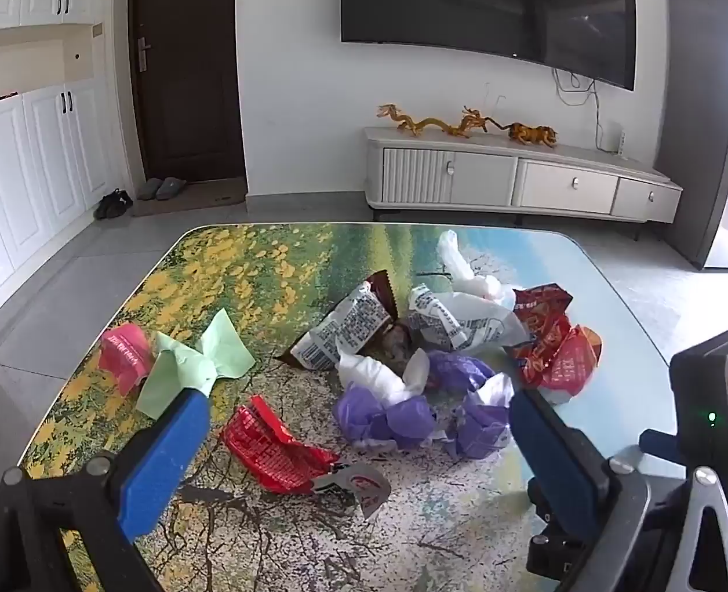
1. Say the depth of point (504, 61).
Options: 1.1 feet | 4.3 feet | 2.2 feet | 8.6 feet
4.3 feet
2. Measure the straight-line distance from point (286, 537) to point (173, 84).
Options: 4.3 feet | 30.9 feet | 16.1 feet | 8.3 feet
8.3 feet
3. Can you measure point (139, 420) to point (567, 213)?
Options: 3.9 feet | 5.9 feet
5.9 feet
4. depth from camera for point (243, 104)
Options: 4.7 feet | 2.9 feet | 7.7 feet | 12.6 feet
4.7 feet
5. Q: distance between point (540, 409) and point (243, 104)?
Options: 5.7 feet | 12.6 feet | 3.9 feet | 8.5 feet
5.7 feet
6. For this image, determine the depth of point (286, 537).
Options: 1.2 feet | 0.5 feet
0.5 feet
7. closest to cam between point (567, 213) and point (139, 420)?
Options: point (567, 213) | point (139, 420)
point (139, 420)
